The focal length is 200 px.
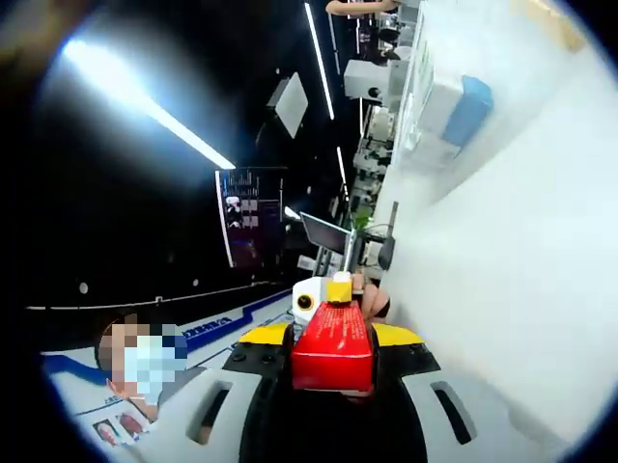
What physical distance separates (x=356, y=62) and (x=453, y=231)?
5.256 metres

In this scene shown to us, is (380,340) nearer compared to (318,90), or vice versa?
(380,340)

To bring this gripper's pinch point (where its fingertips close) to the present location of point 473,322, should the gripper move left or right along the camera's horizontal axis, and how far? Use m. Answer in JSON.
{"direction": "right", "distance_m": 0.095}

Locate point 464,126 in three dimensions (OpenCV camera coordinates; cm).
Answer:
(13.8, -11.2, 15.5)

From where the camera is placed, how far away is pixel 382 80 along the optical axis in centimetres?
351.3

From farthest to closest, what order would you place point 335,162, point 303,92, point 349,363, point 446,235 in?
point 335,162
point 303,92
point 446,235
point 349,363

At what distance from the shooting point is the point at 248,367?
6.4 cm

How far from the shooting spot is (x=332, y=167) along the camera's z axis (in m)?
5.290

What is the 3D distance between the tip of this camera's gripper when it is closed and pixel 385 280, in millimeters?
490

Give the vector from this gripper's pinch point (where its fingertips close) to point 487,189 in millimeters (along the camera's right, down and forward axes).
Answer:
(124, -95, 8)

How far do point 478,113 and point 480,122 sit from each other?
0.013 meters

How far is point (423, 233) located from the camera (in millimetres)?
316

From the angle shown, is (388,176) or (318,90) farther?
(318,90)

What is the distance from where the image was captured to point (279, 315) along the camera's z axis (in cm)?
332.6

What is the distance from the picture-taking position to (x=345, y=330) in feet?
0.375

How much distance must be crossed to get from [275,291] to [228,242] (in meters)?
3.718

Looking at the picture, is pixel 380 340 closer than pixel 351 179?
Yes

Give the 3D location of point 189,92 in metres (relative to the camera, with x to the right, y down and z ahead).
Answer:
(-1.528, -1.548, 1.395)

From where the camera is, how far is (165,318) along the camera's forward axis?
1669 mm

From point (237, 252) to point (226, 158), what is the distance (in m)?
1.589

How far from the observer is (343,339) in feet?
0.331

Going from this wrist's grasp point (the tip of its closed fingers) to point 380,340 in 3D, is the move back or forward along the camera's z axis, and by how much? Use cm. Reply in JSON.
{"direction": "back", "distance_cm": 3.9}

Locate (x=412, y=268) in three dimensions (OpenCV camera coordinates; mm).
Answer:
(142, 59, 330)

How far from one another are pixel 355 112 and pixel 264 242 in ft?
17.012

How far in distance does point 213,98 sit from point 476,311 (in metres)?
2.811

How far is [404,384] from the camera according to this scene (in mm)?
54

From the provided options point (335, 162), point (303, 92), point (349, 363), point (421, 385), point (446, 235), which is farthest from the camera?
point (335, 162)
